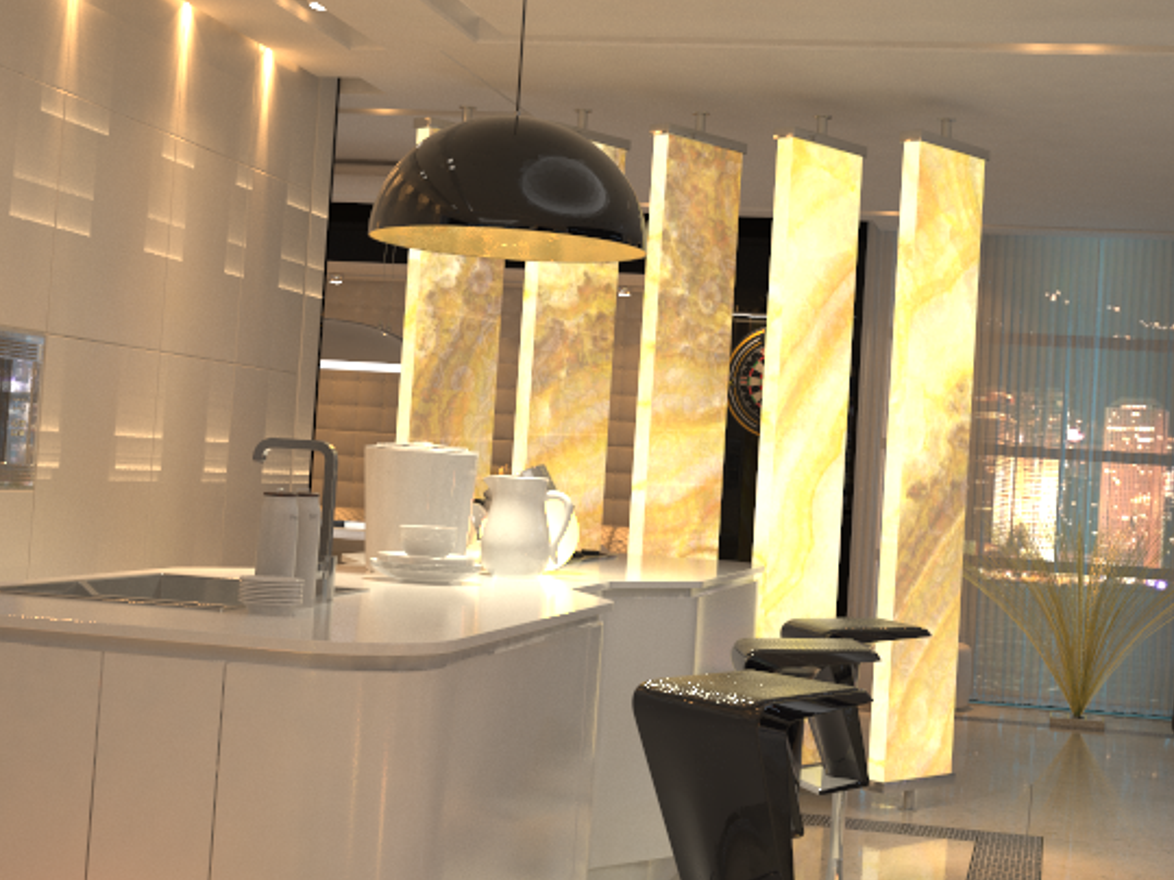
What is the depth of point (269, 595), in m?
3.367
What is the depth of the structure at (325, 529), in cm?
373.0
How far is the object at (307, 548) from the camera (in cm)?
359.5
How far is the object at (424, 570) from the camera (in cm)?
454.0
